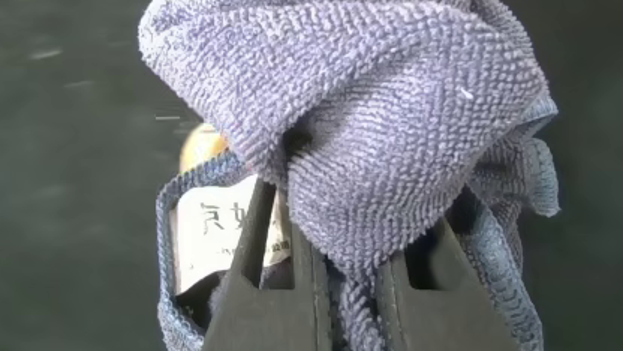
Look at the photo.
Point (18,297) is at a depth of 13.5 in.
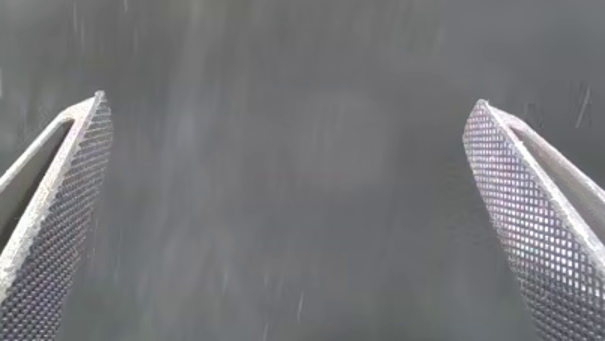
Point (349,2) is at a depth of 14.3 in.
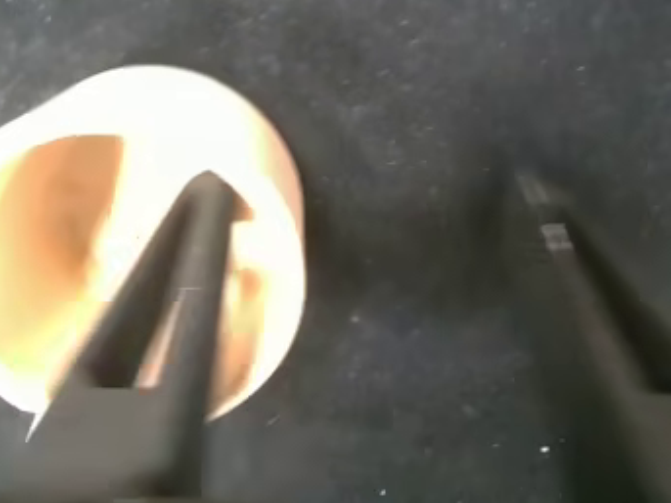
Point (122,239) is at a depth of 5.0 in.
